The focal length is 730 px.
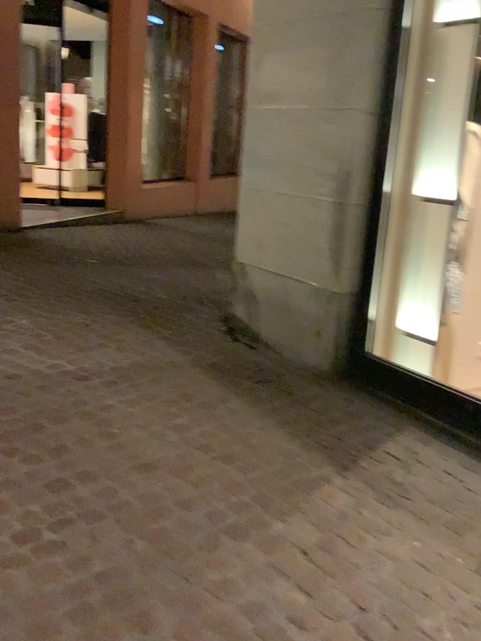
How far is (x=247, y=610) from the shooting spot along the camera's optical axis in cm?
200

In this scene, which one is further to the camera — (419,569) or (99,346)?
(99,346)

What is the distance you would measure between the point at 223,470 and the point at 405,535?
2.27 ft

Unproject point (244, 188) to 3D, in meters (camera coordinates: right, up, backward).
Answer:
(0.02, 0.74, -4.04)

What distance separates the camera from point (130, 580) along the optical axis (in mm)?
2075

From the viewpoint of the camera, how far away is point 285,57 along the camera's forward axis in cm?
380

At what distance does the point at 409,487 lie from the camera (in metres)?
2.76

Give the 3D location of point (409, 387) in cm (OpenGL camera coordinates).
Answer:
(78, -31, -342)

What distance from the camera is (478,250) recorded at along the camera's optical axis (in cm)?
422

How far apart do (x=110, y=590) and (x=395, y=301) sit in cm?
230

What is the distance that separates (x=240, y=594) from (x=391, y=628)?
41 cm

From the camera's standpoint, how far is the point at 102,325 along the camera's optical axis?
4.18 meters

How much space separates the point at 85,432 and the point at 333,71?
203 cm

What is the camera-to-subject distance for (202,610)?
1.98 meters

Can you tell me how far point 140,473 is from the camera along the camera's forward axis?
8.77ft

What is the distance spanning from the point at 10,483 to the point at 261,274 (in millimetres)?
2014

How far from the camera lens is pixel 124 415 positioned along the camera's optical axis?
3.14 m

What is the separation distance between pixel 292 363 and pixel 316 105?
4.40 ft

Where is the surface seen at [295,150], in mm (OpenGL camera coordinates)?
(294, 905, -3868)

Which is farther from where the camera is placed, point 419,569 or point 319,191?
point 319,191
